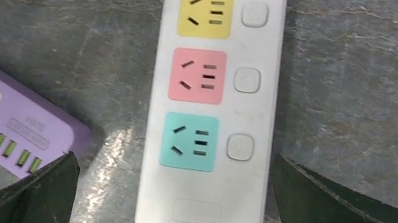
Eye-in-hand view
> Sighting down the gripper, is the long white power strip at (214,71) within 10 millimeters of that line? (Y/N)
N
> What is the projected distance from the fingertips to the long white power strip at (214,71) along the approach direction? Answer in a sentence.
For the fingertips to be even with the long white power strip at (214,71), the arm must advance 8.0 centimeters.
